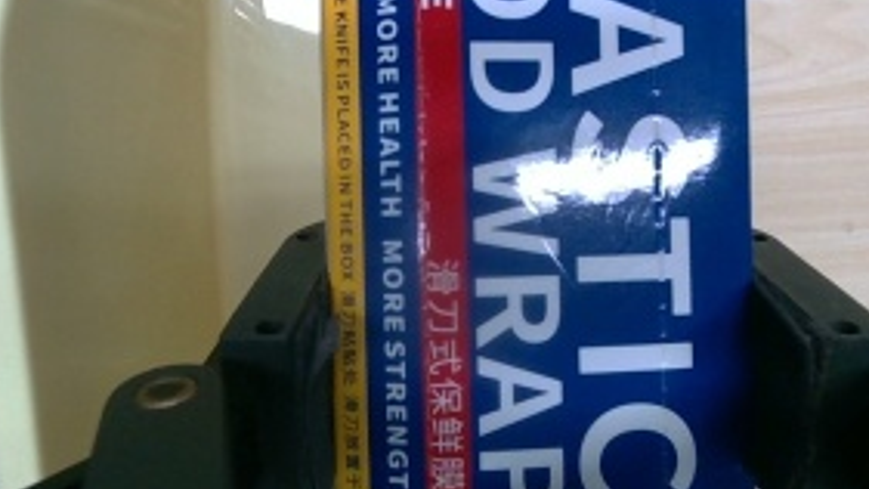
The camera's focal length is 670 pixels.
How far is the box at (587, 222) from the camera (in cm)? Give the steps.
Real span ≈ 5.2 cm
Edge pixels: (328, 226), (745, 221)
Apparent span = √((745 − 328)² + (226 − 221)²) = 417 px
Distance from the camera = focal length × real span ÷ apparent span = 670 × 5.2 ÷ 417 = 8.4 cm
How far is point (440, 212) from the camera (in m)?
0.08
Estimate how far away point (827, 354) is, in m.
0.07
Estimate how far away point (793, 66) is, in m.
0.32
